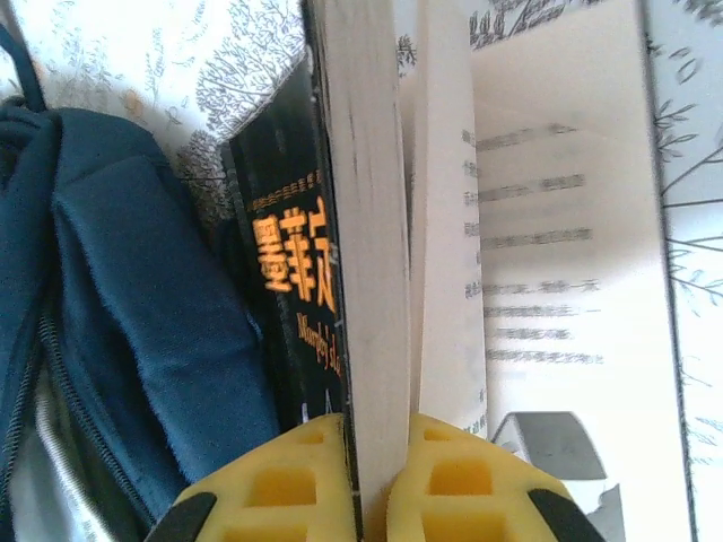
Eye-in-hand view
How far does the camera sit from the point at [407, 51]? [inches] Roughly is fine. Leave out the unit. 5
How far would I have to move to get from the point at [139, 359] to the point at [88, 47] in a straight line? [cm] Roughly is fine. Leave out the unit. 19
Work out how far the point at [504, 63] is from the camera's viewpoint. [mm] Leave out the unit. 122
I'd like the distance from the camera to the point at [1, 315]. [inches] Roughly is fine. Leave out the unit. 6
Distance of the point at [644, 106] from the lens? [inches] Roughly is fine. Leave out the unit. 4
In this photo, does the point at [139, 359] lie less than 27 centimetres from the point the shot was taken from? yes
